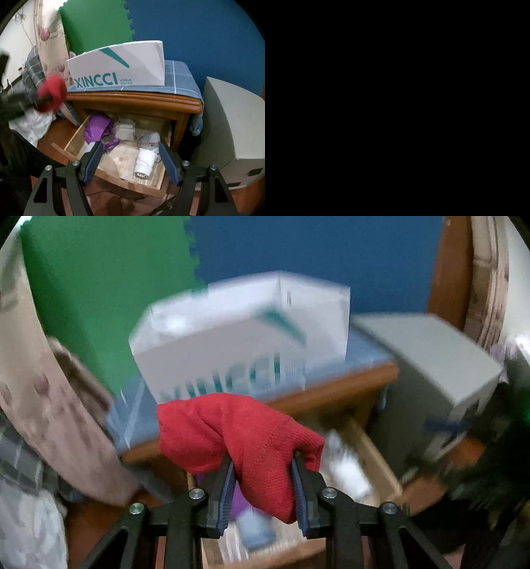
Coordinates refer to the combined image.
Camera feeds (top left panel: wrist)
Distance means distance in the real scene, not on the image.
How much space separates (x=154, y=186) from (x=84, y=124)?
0.369 m

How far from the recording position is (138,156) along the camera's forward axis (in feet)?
0.959

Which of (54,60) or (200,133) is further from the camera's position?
(54,60)

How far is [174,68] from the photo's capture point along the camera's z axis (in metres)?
0.351

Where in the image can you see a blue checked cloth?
(179, 78)

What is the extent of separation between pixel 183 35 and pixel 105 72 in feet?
1.541

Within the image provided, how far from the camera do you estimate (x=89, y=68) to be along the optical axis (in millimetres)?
254

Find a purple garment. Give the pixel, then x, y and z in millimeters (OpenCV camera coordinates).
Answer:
[99,128], at (-120, 51, 373)

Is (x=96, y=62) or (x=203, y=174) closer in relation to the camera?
(x=203, y=174)

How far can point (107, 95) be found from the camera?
259 millimetres

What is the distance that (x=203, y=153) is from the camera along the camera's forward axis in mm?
286

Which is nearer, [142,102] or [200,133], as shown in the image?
[142,102]

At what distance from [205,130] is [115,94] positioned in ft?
1.175

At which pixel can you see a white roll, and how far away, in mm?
[145, 163], 272 mm

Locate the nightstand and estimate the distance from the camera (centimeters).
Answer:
[132, 99], 23.6 centimeters

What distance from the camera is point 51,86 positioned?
0.423ft

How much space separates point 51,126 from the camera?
3.145ft

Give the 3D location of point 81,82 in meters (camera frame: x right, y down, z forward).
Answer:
(-0.164, -0.104, 0.297)

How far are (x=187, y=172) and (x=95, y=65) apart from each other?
293 mm

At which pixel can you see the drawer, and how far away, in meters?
(116, 159), 0.347 meters

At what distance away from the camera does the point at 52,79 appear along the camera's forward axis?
138 millimetres

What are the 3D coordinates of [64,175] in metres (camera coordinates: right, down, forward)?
(-0.057, 0.052, 0.062)
